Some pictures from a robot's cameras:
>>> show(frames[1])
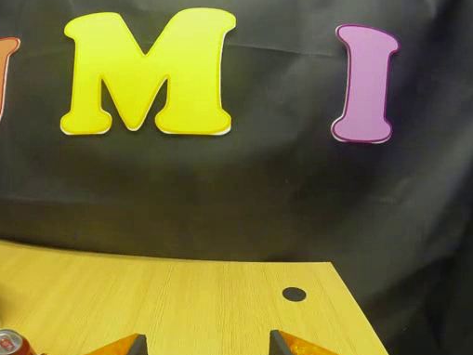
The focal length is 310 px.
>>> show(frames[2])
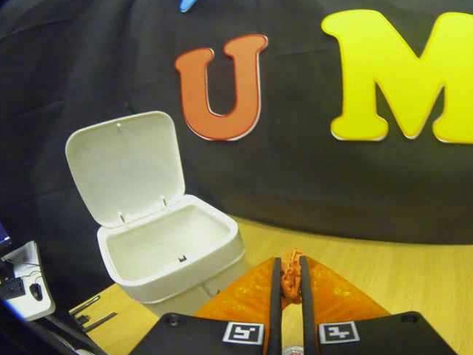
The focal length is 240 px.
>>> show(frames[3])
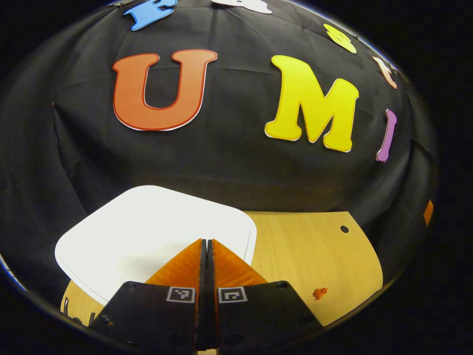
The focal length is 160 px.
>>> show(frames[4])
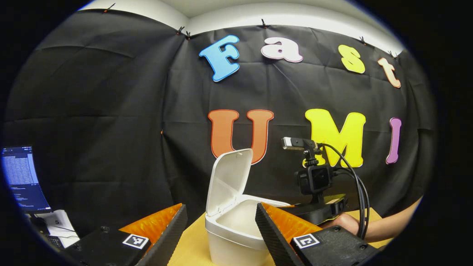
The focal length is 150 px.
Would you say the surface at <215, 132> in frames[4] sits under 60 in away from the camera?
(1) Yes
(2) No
1

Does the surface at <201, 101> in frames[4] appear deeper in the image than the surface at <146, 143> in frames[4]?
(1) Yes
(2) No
1

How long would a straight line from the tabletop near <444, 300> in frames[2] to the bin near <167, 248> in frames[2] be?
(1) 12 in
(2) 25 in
2

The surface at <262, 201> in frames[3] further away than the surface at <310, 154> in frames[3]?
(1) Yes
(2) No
1

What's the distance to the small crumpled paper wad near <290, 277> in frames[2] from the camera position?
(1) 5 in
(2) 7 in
1

